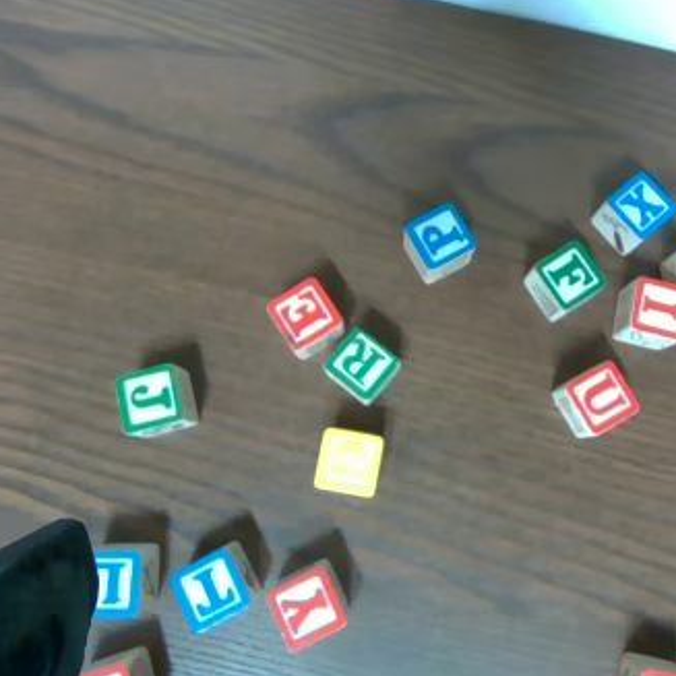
Please work out how wide the yellow block at (352, 449) is. Tell me briefly. -> Around 31 mm, I'd say.
Width of the green-edged block at (360, 364) please. Tell me briefly. -> Around 32 mm across.
What depth does the camera see the green-edged block at (360, 364) at? Tell me briefly. -> About 344 mm from the camera.
